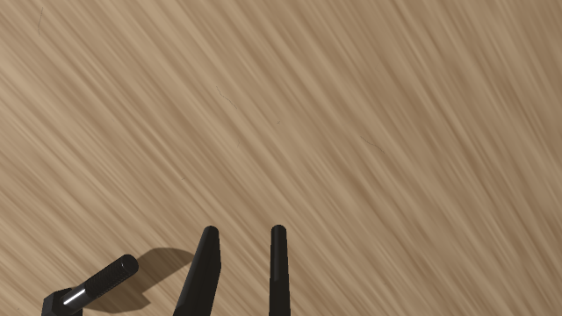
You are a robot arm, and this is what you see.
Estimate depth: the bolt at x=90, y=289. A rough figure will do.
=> About 0.20 metres from the camera.
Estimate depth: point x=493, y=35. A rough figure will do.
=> About 0.17 metres from the camera.
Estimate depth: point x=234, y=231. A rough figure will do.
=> About 0.20 metres from the camera.
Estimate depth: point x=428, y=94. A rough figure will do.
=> About 0.18 metres from the camera.
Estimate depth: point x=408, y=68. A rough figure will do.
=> About 0.17 metres from the camera.
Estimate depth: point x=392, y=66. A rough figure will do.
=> About 0.17 metres from the camera.
